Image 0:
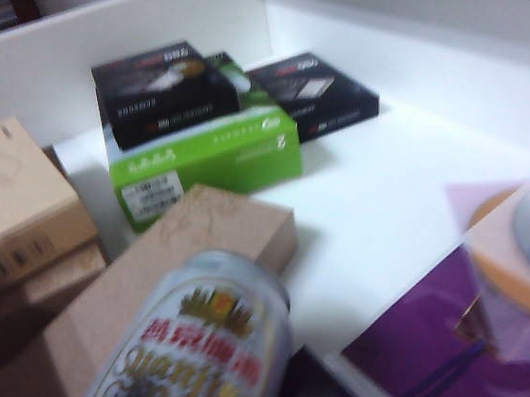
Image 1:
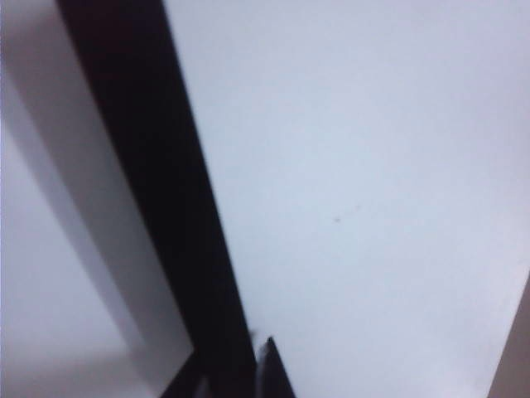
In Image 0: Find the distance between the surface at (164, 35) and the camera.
46.7cm.

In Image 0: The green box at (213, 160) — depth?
Somewhere near 31.4cm.

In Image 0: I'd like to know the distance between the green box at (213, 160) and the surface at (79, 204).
They're about 9.5cm apart.

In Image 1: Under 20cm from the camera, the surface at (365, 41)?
Yes

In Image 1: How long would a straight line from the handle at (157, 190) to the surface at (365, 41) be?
~5.6cm

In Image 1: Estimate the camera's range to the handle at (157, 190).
I'd say 8.2cm.

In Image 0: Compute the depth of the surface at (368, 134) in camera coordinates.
Somewhere near 38.4cm.

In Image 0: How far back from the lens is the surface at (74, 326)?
It's about 23.0cm away.

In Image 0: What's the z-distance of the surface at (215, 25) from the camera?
49.5cm or so.

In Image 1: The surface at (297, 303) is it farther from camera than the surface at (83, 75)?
Yes

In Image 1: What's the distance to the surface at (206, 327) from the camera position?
9.5cm from the camera.

